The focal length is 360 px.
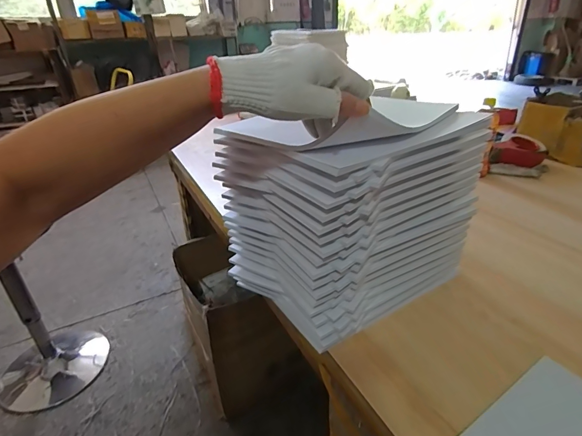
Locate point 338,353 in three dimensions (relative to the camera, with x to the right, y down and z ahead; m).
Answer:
(0.061, 0.173, 0.463)

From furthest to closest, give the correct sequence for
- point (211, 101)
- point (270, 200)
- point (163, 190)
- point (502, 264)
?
point (163, 190) → point (502, 264) → point (270, 200) → point (211, 101)

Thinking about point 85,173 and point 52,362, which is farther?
point 52,362

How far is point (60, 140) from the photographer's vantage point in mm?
294

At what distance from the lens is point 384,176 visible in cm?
36.6

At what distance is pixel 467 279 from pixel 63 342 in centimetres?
153.2

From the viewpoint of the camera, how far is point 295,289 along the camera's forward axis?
0.469 metres

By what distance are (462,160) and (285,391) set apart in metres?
1.070

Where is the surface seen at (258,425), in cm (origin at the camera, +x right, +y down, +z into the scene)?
(-10.6, 68.2, 121.0)

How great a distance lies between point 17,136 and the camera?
293 mm

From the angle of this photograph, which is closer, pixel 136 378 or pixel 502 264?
pixel 502 264

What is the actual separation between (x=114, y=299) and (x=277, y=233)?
1.563 meters

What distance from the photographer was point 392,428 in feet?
1.240

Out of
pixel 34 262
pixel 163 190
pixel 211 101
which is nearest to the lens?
pixel 211 101

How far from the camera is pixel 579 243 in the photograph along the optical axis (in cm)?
66.1

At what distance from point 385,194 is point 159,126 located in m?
0.240

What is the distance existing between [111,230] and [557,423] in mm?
2407

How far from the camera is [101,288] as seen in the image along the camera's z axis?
183.5 cm

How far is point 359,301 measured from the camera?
46.9 cm

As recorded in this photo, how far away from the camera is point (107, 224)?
2398mm

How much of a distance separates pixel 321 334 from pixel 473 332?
207mm

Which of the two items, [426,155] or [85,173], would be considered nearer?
[85,173]

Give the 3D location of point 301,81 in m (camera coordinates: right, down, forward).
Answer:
(0.009, -0.113, 0.292)
